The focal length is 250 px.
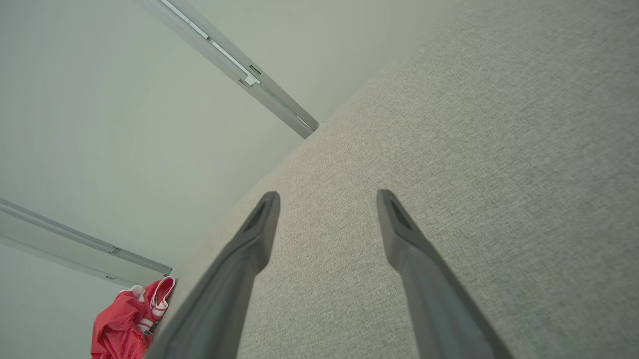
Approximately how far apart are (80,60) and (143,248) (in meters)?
0.81

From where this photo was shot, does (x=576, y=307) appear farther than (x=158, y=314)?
No

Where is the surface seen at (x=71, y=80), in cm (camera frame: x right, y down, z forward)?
(-70.6, -28.0, 66.4)

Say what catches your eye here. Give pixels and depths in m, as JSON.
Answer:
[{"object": "garment", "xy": [127, 323], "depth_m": 0.431}]

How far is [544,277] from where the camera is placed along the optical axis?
125 millimetres

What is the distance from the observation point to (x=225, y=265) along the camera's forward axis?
0.07 m

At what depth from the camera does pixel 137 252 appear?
1118mm

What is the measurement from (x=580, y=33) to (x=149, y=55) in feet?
2.75

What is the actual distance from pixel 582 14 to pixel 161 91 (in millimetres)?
859

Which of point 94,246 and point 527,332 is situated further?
point 94,246

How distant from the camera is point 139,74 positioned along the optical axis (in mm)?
672

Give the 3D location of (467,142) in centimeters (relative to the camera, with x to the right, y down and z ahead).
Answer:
(11.9, -2.9, 19.6)

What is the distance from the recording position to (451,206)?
178 millimetres

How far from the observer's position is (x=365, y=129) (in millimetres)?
311

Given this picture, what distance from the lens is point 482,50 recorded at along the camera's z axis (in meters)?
0.24

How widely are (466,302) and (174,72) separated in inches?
32.49

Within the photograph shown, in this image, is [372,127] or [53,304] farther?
[53,304]

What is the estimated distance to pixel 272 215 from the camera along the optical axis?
9.5cm
